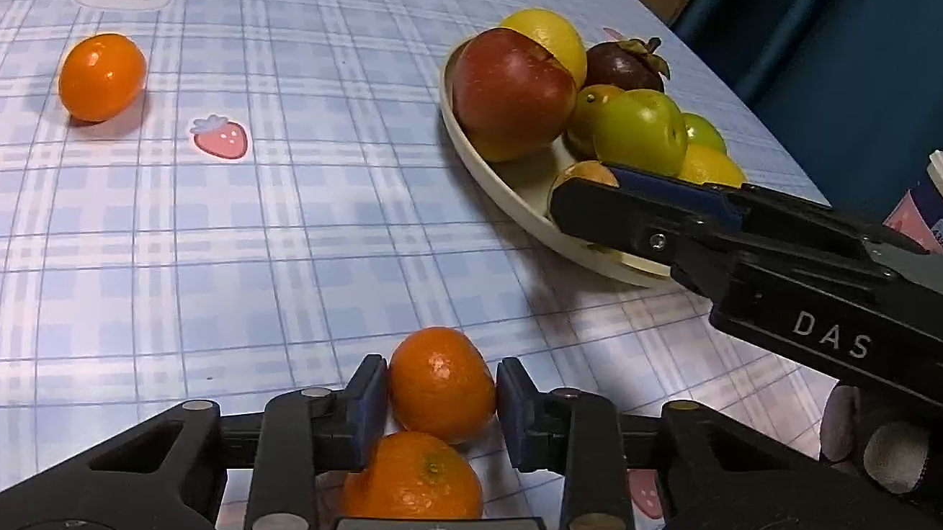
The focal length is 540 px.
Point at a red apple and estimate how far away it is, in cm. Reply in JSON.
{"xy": [514, 97], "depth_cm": 21.8}
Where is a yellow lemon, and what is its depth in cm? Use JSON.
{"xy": [542, 25], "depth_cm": 27.6}
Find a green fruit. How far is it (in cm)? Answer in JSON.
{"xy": [638, 129], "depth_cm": 22.1}
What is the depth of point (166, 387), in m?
0.144
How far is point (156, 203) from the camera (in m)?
0.182
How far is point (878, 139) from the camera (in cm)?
43.1
